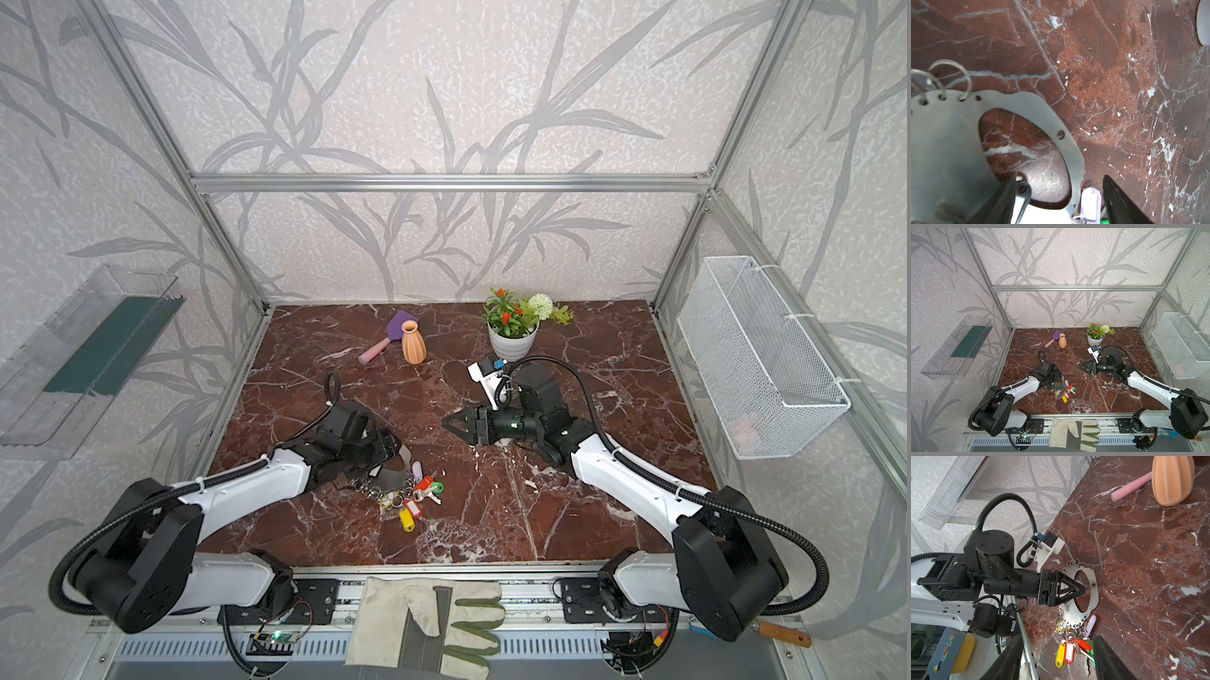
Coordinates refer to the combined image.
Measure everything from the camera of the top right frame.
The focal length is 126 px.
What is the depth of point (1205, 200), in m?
0.366
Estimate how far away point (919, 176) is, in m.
0.078
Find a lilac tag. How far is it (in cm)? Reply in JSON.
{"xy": [1091, 201], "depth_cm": 14.1}
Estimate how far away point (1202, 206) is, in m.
0.361
